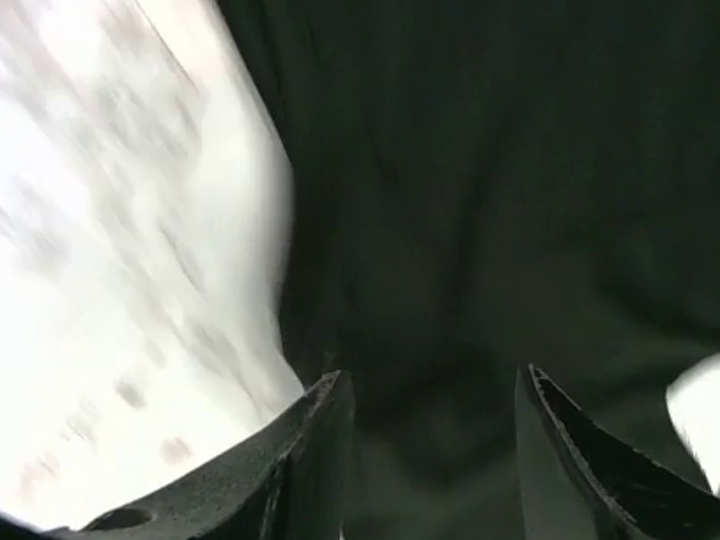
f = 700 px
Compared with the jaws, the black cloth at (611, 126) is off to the right.
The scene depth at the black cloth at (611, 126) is 275 mm.
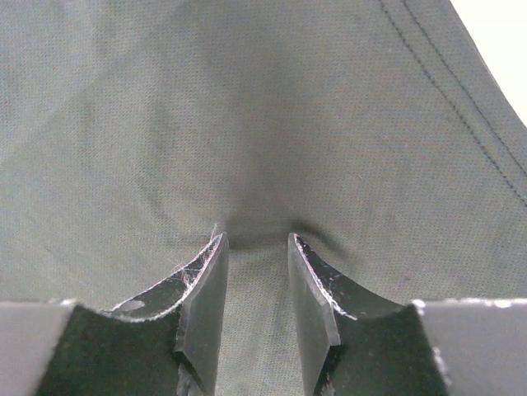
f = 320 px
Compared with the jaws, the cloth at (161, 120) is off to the left.
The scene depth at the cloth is 149 mm.
